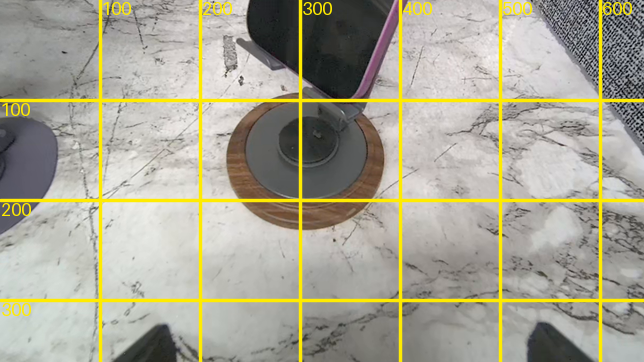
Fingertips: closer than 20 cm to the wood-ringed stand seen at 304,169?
Yes
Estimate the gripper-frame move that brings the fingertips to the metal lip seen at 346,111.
Right 0.1 cm, up 3.1 cm, forward 8.1 cm
